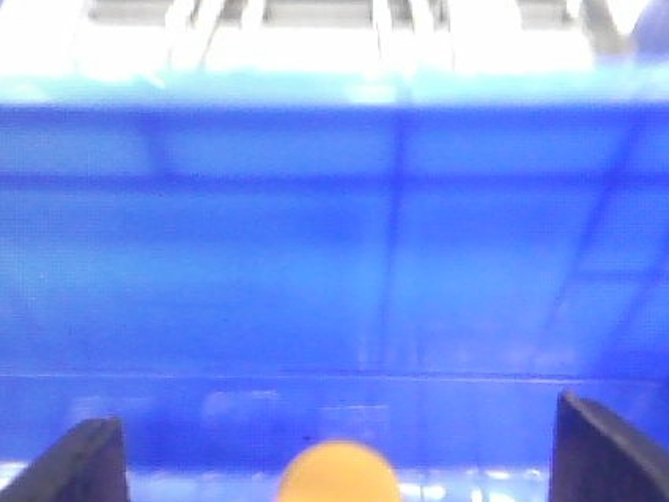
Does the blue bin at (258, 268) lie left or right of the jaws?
left

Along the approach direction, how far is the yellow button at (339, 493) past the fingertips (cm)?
9.5cm

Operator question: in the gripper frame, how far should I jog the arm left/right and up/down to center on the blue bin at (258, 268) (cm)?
left 2.7cm, then down 3.0cm

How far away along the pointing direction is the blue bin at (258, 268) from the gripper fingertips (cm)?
15.6cm

